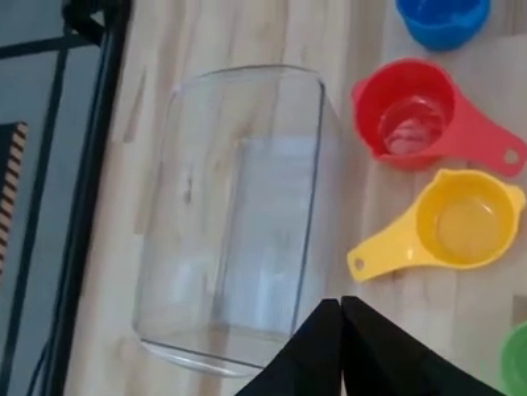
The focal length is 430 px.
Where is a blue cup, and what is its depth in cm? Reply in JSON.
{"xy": [444, 21], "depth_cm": 39.0}
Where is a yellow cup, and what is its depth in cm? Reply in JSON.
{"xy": [453, 231], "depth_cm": 36.4}
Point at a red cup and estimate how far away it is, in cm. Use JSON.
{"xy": [420, 124], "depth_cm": 39.1}
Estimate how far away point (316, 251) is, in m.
0.419
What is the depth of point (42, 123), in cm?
197.0
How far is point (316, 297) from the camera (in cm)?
41.2
